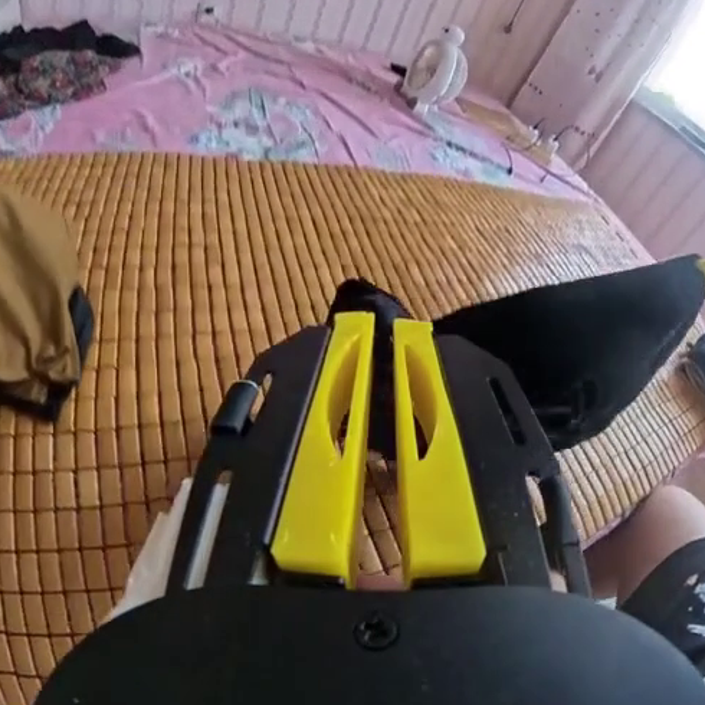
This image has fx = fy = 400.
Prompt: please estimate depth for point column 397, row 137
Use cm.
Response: 99.3

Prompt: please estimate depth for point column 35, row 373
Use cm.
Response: 35.3

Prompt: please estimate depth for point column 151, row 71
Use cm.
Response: 86.6

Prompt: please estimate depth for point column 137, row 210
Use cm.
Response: 56.4

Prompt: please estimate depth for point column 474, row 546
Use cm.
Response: 6.4

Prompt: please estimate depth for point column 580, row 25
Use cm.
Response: 141.2

